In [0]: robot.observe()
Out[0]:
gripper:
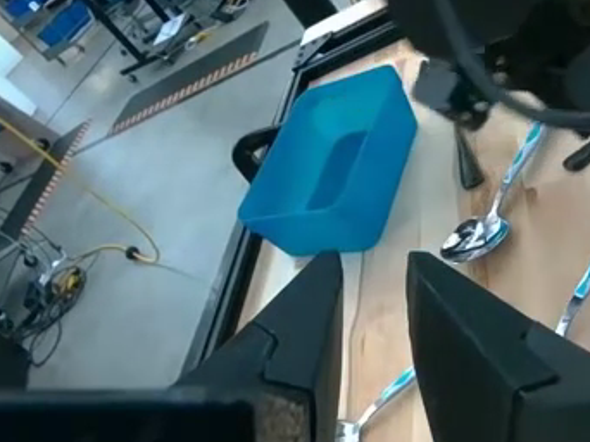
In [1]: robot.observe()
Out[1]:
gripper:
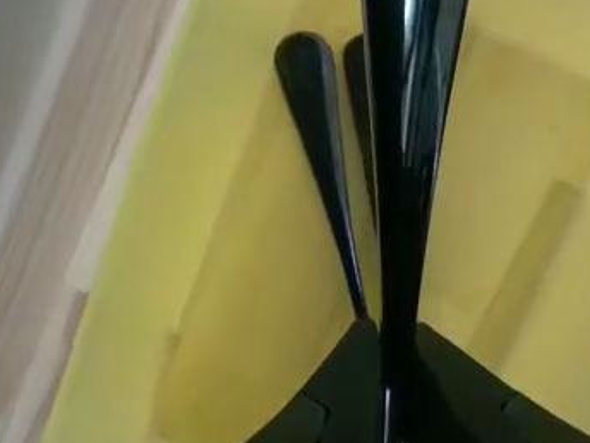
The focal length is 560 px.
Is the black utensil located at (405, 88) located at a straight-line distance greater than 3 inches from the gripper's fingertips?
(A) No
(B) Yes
(A)
